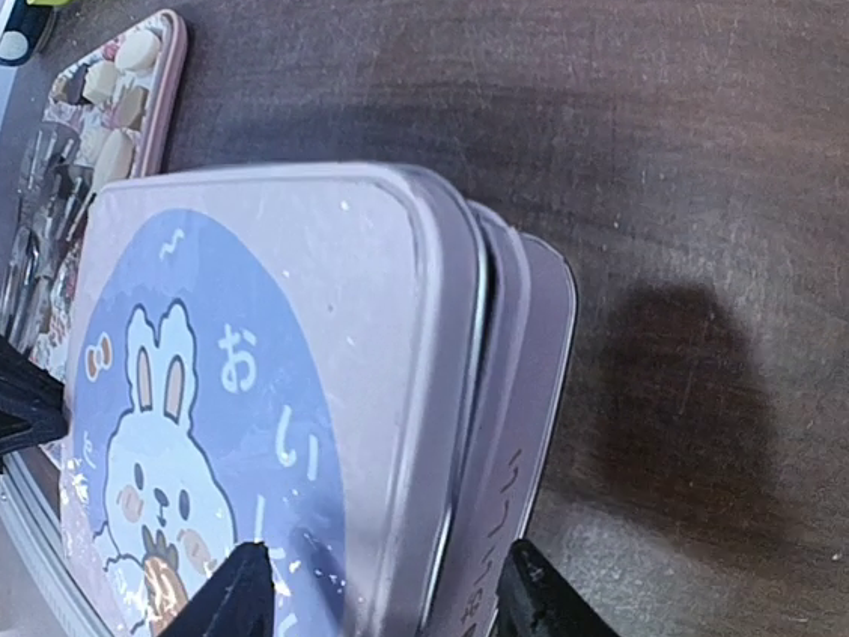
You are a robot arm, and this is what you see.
How far left or right, up or down, and forward or back must the fingertips move to reach the lid at (274, 318)? Reply in plain English. Seen from the gripper's frame, the fingertips reach the lid at (274, 318) by moving 2.3cm left, 3.9cm up and 3.3cm forward.
